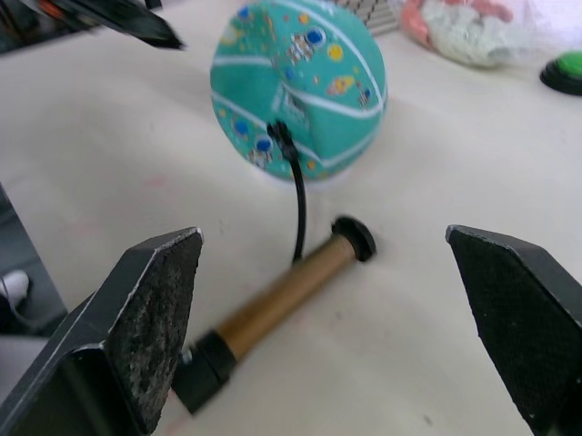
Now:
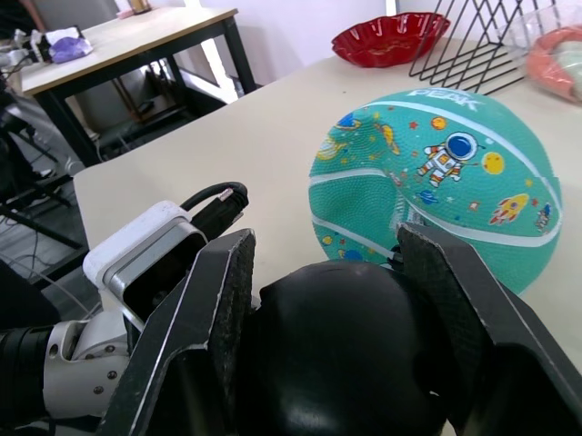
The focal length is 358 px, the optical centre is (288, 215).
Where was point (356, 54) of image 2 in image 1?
out of view
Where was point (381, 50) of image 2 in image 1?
out of view
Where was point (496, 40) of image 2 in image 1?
out of view
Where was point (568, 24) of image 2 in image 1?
out of view
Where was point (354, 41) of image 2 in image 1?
out of view
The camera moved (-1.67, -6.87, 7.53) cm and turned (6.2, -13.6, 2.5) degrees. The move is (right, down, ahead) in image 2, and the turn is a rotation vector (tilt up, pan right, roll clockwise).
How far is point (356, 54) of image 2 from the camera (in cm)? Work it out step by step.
Match in image 1: out of view, so can't triangulate
Depth ~ 75.4 cm
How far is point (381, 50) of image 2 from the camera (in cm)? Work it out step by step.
Match in image 1: out of view, so can't triangulate
Depth ~ 73.3 cm
